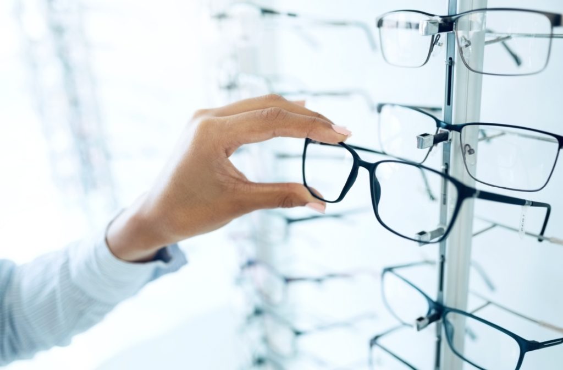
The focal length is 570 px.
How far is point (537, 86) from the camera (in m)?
0.43
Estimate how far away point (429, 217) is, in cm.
41.2
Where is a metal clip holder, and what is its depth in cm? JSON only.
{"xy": [431, 139], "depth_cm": 38.0}
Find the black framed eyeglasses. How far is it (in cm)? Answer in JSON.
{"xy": [393, 189], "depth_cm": 41.5}
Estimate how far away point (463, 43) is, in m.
0.36
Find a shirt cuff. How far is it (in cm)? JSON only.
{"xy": [116, 270], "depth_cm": 54.6}
